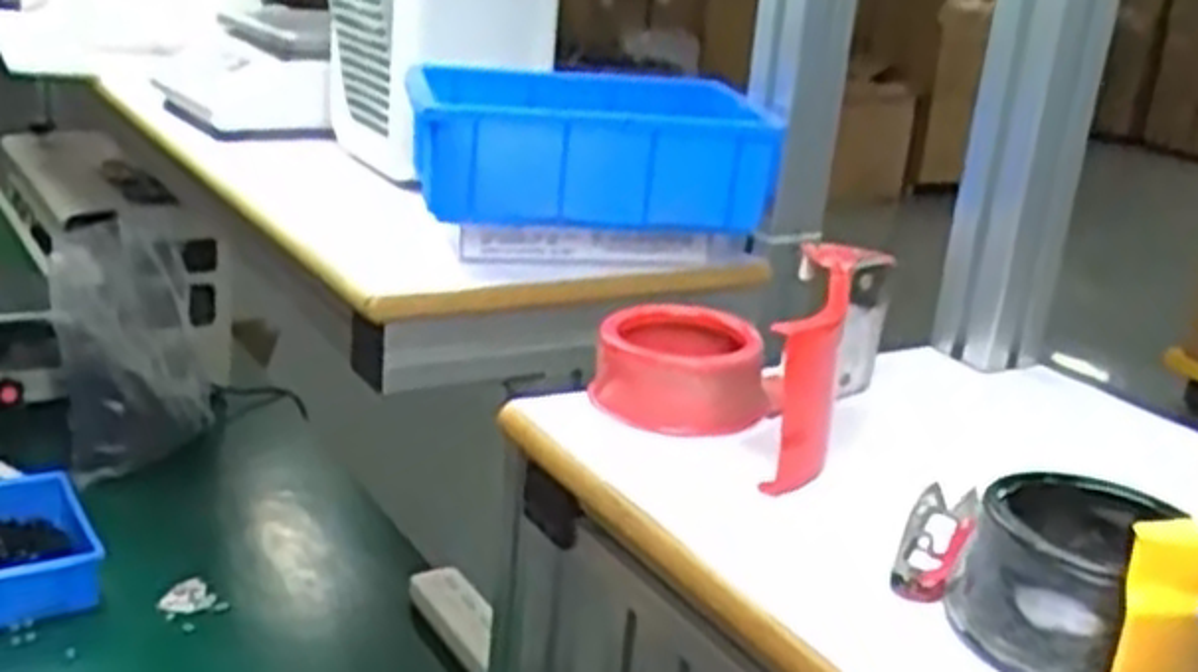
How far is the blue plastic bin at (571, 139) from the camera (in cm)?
72.5
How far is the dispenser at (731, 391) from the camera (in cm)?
55.9
